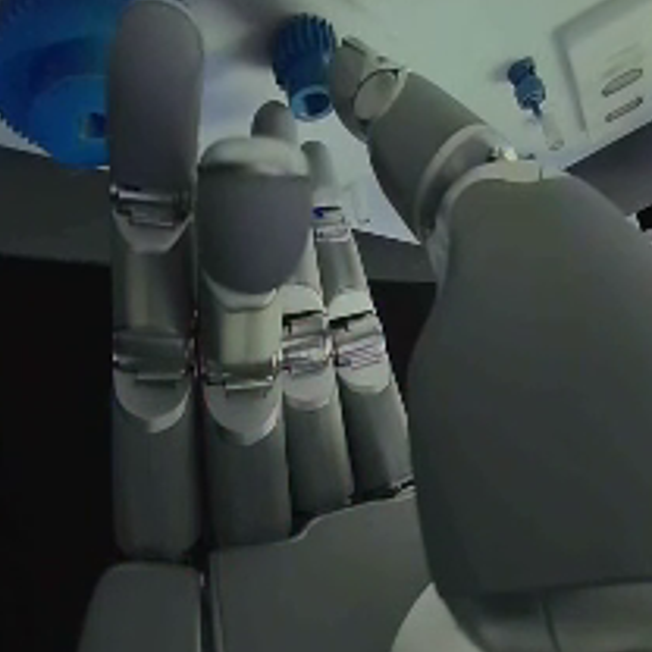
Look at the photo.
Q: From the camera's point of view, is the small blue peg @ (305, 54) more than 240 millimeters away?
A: No
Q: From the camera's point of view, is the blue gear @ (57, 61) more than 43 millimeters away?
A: Yes
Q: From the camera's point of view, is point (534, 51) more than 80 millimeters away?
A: Yes
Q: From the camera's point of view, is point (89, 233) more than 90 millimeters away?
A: Yes
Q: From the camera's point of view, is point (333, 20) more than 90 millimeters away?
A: Yes
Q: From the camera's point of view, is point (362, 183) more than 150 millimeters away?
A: Yes
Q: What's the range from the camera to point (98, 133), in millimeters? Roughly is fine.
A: 109 millimeters
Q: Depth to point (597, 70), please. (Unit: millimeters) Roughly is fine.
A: 153 millimeters
